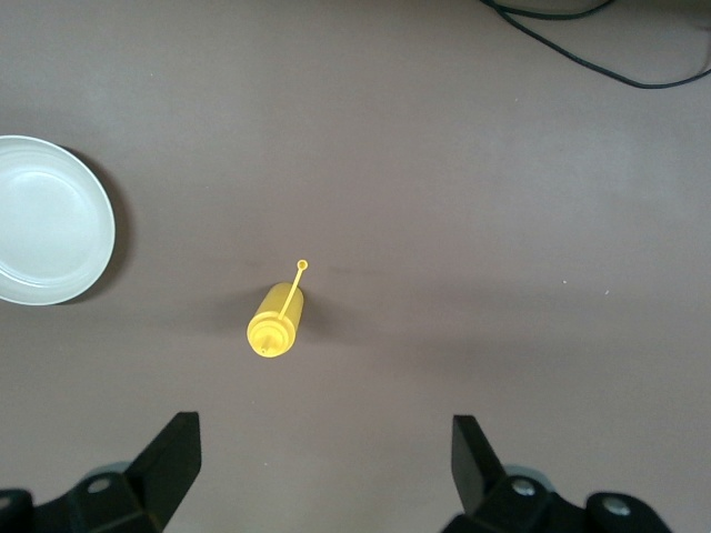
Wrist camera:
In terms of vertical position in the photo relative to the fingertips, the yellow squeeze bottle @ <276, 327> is further up.
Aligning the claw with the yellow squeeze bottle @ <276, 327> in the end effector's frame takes 0.066 m left and 0.026 m down.
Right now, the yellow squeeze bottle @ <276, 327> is 0.260 m from the gripper tips.
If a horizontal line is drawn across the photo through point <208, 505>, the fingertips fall above it.
